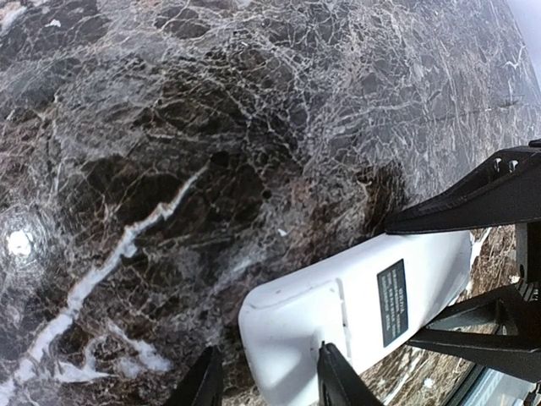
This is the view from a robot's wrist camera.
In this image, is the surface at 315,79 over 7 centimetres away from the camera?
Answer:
Yes
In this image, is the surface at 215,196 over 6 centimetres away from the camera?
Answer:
Yes
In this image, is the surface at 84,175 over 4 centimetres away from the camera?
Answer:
Yes
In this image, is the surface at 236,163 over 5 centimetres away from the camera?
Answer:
Yes
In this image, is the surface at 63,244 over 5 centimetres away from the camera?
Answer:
Yes
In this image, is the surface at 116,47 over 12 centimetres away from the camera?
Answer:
No
